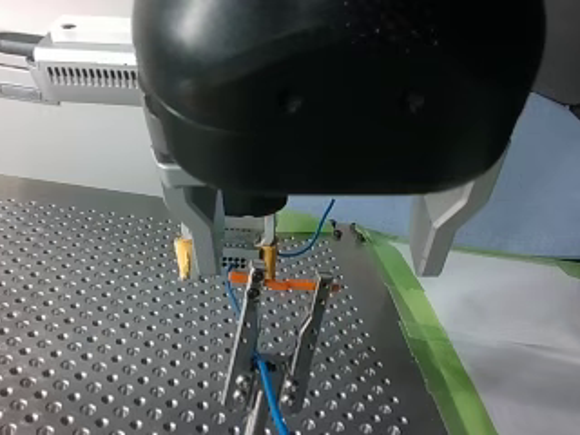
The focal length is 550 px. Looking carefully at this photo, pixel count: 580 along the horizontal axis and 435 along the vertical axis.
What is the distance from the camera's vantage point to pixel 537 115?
1043mm

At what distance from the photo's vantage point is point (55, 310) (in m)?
0.42

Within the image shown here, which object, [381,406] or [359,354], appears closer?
[381,406]

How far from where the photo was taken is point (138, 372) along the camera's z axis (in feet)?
1.23

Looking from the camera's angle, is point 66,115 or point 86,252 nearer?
point 86,252

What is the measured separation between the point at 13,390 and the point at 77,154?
802 mm

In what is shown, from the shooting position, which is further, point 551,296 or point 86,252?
point 551,296

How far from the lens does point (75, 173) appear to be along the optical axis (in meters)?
1.08

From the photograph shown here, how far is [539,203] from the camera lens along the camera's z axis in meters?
0.85

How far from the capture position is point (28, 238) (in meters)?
0.51

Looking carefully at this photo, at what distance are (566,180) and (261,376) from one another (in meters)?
0.84

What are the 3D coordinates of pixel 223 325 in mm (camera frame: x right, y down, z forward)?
(-54, 88, 444)

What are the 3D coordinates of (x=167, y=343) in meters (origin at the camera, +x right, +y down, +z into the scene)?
(-0.092, 0.094, 0.408)

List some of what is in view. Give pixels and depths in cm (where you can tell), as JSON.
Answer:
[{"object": "orange clip", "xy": [281, 283]}, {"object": "thin post", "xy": [245, 334], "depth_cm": 19.9}]

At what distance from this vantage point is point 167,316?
44.0cm

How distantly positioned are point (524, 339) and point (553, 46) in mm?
699

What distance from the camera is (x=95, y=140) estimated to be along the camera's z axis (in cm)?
106.0

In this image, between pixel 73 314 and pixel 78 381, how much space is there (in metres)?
0.08
